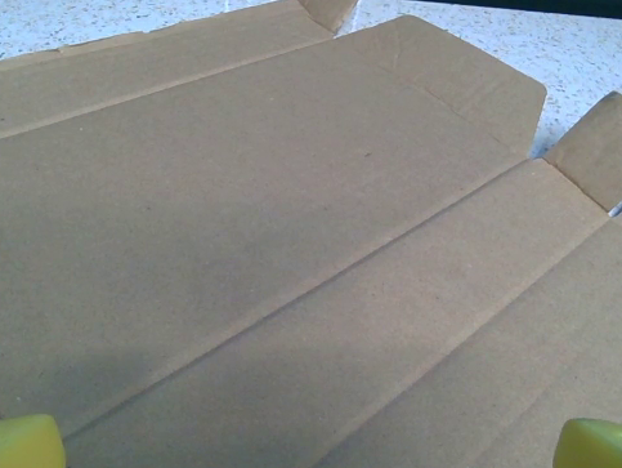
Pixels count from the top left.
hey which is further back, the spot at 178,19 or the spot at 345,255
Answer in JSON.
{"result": "spot at 178,19"}

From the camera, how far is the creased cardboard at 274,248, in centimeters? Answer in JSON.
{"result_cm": 21.5}

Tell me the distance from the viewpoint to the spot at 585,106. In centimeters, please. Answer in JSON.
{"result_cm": 33.5}

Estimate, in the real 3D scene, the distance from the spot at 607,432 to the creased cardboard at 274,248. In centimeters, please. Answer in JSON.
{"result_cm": 15.1}

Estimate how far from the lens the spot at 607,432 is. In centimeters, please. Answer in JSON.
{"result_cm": 8.0}

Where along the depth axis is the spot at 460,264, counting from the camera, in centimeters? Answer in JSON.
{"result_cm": 22.2}

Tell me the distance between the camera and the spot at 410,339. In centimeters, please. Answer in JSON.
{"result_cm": 19.2}

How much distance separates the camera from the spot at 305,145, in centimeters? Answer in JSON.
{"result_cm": 26.6}

